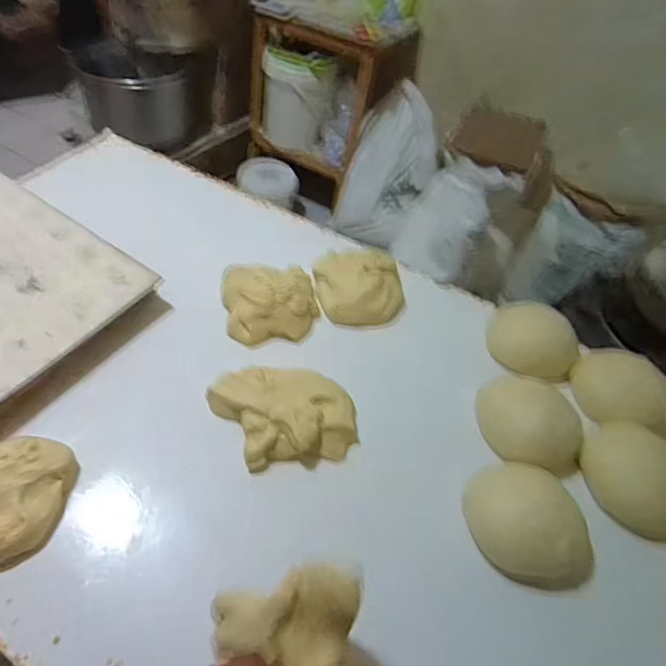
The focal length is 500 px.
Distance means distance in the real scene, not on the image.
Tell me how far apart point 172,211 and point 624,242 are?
1.41 meters

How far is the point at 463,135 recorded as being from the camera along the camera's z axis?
6.823ft

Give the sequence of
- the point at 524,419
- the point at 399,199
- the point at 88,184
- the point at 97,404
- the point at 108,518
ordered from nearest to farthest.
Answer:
the point at 108,518 < the point at 97,404 < the point at 524,419 < the point at 88,184 < the point at 399,199

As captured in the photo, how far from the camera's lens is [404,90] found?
2206 millimetres

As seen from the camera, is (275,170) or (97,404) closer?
(97,404)

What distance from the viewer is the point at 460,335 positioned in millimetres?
1086

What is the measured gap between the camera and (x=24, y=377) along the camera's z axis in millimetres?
785

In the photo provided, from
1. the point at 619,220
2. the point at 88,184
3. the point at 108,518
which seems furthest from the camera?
the point at 619,220

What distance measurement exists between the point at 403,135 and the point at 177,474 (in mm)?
1933

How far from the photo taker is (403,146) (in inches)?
89.27

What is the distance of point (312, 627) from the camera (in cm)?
59.1

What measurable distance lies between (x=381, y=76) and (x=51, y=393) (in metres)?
2.05

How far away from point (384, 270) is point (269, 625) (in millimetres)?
724

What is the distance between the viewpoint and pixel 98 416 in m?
0.82

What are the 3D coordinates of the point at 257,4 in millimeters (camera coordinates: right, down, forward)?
(-334, -1422, 2028)

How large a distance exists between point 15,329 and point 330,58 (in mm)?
1793

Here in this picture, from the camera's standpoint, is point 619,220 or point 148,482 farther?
point 619,220

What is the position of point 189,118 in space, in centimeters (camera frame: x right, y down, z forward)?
(-75.0, -111.1, 240.5)

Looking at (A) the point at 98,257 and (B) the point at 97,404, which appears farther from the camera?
(A) the point at 98,257

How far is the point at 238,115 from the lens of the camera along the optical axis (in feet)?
8.42

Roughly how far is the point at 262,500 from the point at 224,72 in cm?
224.1

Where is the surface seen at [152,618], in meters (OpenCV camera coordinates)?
(-0.251, 0.386, 0.672)

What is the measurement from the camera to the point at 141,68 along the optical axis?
2.07 meters
